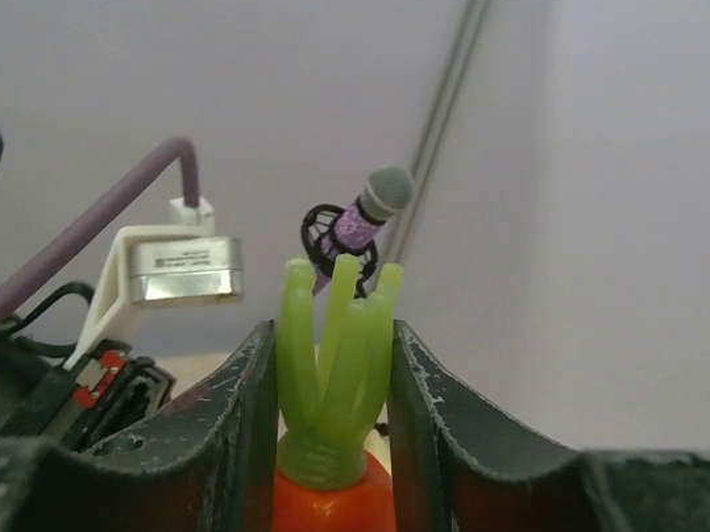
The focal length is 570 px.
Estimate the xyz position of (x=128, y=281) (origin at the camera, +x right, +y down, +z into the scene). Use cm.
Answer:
(-8.6, 0.6, 21.5)

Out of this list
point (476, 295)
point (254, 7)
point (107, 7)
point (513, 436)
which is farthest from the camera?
point (476, 295)

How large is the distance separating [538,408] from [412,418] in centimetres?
73.8

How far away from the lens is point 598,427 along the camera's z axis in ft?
2.29

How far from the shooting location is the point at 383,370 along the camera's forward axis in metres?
0.12

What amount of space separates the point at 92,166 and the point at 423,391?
0.65 m

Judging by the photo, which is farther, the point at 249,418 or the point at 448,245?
the point at 448,245

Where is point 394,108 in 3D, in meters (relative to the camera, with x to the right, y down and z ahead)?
(0.059, -0.236, 0.850)

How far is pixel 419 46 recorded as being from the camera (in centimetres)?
82.2

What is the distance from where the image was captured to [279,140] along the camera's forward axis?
2.514 ft

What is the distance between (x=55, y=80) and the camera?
0.59 metres

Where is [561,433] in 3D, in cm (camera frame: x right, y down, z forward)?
(26.7, 21.7, 73.6)

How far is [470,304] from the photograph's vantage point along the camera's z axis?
2.814 ft

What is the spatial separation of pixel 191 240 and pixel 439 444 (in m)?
0.17

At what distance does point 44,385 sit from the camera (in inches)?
7.68

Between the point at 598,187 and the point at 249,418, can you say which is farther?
the point at 598,187

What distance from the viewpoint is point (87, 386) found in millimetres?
198

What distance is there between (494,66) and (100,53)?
0.52m

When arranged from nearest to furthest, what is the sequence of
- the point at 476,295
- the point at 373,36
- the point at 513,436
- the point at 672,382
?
the point at 513,436, the point at 672,382, the point at 373,36, the point at 476,295

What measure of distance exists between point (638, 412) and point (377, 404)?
26.31 inches

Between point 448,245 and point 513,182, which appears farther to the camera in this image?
point 448,245

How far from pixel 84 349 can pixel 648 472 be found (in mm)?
214

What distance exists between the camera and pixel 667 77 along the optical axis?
2.052 feet
